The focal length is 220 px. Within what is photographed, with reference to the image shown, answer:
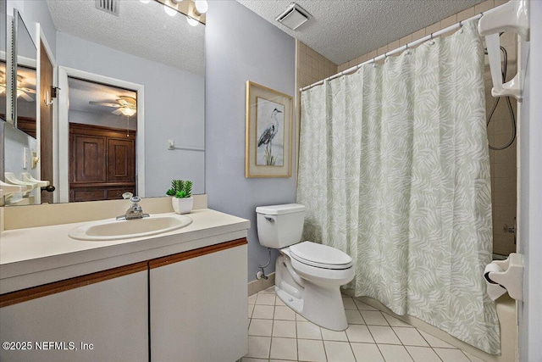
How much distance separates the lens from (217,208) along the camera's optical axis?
164 cm

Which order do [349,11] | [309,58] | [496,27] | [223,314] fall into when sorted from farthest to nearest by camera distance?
1. [309,58]
2. [349,11]
3. [223,314]
4. [496,27]

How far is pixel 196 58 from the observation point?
1.51 m

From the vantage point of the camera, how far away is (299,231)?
188 cm

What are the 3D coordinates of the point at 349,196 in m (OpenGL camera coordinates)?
(0.64, -0.12, -1.80)

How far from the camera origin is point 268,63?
1921mm

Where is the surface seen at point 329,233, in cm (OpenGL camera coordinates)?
(51, -46, -193)

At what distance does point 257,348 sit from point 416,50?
6.84 feet

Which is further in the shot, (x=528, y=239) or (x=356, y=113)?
(x=356, y=113)

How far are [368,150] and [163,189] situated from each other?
1463mm

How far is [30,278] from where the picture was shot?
0.64 m

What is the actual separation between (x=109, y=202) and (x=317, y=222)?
61.6 inches

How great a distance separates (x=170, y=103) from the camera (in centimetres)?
140

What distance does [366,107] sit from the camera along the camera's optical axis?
1.66 metres

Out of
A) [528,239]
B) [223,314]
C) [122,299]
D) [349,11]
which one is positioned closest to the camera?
[528,239]

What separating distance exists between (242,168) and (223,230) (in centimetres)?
82

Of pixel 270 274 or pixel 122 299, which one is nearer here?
pixel 122 299

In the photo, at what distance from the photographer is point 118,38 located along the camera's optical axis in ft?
3.94

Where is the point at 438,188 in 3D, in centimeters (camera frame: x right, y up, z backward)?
(100, -5, -131)

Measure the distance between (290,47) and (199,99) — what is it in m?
1.13

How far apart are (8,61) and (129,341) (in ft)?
3.99

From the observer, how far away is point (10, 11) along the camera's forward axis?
91cm

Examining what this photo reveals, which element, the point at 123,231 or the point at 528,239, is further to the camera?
the point at 123,231
